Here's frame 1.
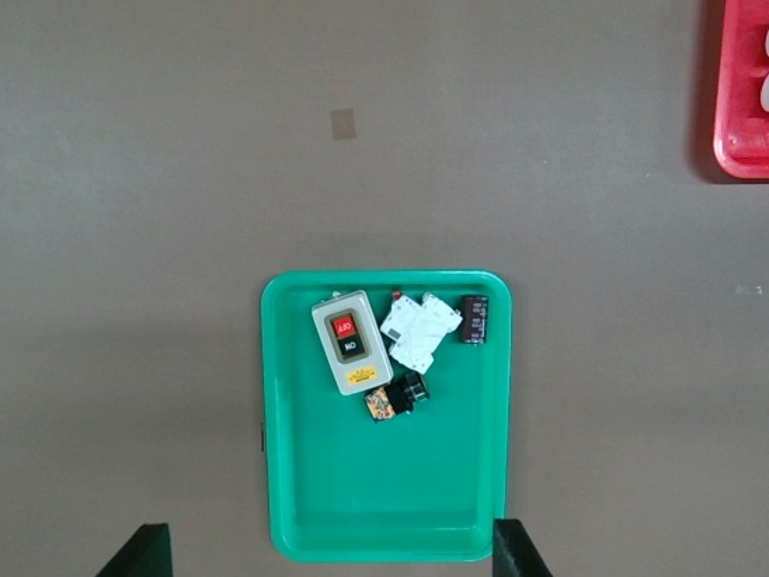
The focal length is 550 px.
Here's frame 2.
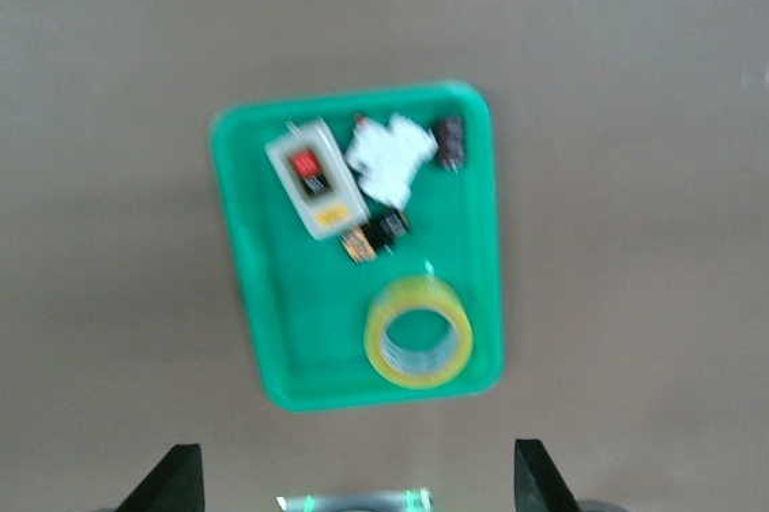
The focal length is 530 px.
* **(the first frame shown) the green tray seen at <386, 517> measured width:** 26.6 centimeters
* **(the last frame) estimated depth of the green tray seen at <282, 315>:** 57.9 centimeters
